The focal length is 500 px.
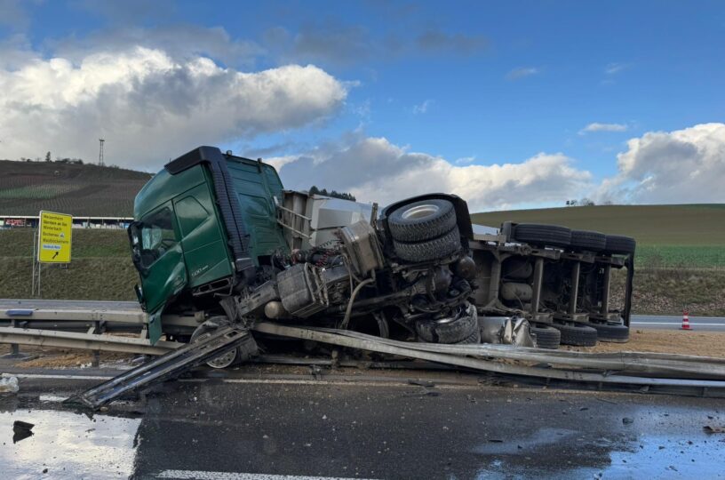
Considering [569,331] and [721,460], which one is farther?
[569,331]

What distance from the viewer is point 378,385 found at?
522cm

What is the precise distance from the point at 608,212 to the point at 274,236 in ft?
171

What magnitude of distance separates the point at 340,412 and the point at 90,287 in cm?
2037

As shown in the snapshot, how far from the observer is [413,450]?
144 inches

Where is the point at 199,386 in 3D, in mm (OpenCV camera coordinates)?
(-1717, 1539, 5277)

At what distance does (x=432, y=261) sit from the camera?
206 inches

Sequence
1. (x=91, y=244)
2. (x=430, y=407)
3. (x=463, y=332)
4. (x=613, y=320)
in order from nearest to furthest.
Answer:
(x=430, y=407) < (x=463, y=332) < (x=613, y=320) < (x=91, y=244)

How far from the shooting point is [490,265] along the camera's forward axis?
7488 mm

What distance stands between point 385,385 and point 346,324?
2.84 ft

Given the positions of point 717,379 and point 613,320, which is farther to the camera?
point 613,320

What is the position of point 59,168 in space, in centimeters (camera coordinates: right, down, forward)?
(-4609, -1086, 7612)

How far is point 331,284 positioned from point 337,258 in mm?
375

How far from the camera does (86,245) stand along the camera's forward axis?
96.0ft

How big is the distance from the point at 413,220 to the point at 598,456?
102 inches

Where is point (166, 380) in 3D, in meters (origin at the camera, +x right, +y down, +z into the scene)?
(-2.01, 1.44, 5.15)

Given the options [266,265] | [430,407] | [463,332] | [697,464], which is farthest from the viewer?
[266,265]

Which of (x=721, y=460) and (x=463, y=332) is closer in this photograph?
(x=721, y=460)

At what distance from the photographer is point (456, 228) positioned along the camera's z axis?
5.33 metres

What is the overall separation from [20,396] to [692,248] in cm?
3116

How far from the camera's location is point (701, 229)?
4119 centimetres

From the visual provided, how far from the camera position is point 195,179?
6055 millimetres

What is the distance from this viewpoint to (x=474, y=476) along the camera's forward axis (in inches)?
128
